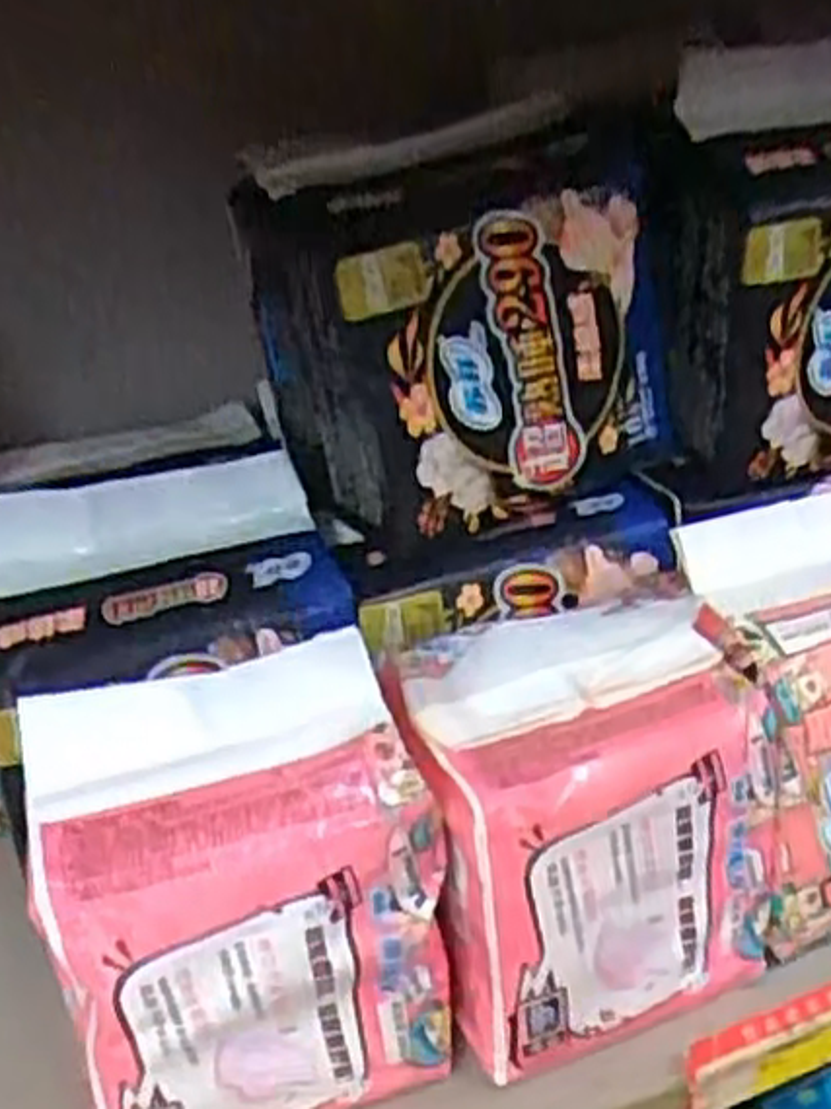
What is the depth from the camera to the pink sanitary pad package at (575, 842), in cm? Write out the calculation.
Opposite edges: (552, 614), (642, 1029)
True size across the line of sight ≈ 12.6 cm
Apparent size = √((642 - 552)² + (1029 - 614)²) = 425 px
Focal length ≈ 1300 px
Distance from the camera = focal length · true size / apparent size = 1300 · 12.6 / 425 = 38.5 cm
